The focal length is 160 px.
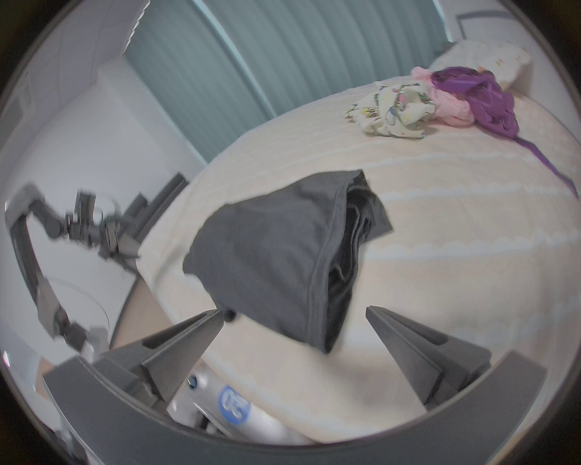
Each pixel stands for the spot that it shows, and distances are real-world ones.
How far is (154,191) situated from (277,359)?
2.702m

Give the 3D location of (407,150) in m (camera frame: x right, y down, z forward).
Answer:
(0.192, -0.136, 0.201)

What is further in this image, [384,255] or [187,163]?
[187,163]

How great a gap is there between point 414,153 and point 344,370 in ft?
0.954

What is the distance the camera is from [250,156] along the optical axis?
0.601 m

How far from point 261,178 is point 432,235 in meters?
0.363

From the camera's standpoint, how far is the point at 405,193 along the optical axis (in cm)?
16.1

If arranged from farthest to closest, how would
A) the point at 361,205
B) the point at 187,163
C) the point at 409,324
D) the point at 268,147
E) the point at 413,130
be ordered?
the point at 187,163 → the point at 268,147 → the point at 413,130 → the point at 361,205 → the point at 409,324

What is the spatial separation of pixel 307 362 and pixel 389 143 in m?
0.341

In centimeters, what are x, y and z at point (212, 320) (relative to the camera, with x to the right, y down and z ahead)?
(-4.5, 5.1, 7.9)

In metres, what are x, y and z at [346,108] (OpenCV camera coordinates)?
(0.216, -0.479, 0.487)

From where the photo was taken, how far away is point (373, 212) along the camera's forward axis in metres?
0.160

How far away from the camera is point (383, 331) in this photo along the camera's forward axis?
2.61 inches

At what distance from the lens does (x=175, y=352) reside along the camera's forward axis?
0.046m

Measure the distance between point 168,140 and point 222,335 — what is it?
2834 millimetres

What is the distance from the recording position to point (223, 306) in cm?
17.1

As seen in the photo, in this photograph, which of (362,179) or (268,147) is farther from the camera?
(268,147)

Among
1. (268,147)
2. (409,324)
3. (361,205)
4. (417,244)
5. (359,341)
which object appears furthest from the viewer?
(268,147)

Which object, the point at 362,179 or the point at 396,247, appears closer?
the point at 396,247

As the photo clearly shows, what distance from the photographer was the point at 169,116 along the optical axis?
167.4cm

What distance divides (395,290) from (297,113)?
1.074 meters

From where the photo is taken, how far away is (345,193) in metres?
0.159

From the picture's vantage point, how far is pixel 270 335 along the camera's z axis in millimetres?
138
